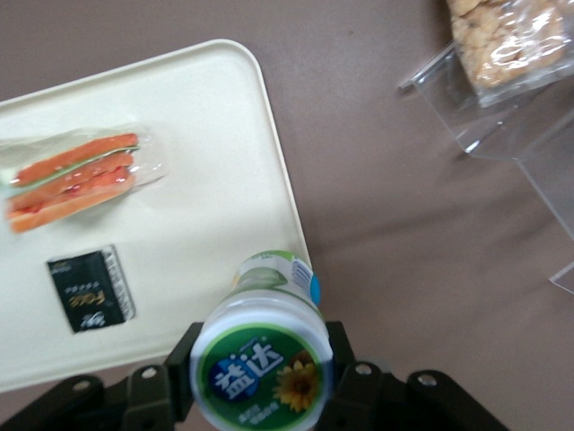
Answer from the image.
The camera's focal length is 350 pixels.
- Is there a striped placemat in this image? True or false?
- false
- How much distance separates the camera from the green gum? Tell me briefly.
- The camera sees the green gum at a depth of 0.122 metres.
